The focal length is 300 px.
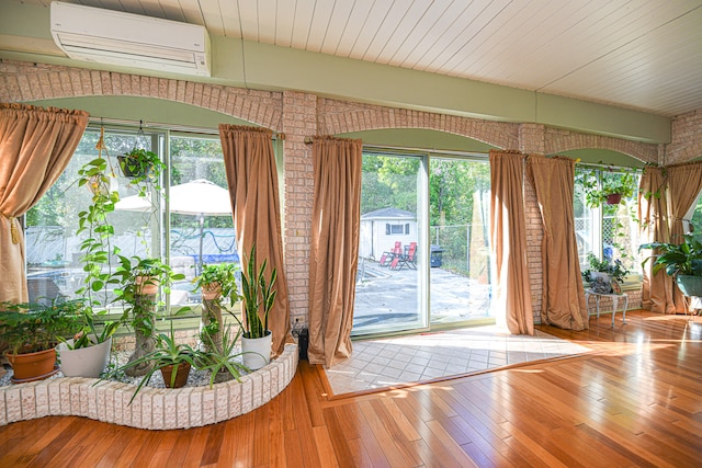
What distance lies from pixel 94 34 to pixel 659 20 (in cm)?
439

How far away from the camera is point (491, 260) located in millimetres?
3859

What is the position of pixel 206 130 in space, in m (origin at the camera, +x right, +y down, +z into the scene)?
(-1.38, -0.99, 2.91)

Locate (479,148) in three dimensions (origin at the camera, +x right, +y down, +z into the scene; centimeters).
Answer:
(162, -108, 383)

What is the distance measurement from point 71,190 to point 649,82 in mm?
6192

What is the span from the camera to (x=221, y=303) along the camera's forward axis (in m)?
2.82

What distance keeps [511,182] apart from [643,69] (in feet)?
5.48

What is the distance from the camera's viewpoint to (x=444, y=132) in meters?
3.67

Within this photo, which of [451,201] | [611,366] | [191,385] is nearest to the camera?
[191,385]

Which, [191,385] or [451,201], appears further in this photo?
[451,201]

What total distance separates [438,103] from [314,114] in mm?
1388

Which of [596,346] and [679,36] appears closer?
[679,36]

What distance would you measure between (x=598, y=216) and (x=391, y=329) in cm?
367

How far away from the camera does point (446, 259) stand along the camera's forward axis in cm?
389

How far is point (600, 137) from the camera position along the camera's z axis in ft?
14.5

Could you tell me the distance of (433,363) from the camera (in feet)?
9.59

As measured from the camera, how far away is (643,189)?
15.3 feet

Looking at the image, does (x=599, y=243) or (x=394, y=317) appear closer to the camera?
(x=394, y=317)

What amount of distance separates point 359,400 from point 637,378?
242 centimetres

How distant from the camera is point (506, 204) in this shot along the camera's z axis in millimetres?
3689

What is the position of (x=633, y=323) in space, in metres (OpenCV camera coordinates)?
(3.75, 1.19, 4.04)

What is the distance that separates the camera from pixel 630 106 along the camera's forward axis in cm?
425

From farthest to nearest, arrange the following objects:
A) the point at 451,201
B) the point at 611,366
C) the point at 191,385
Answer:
the point at 451,201 > the point at 611,366 > the point at 191,385
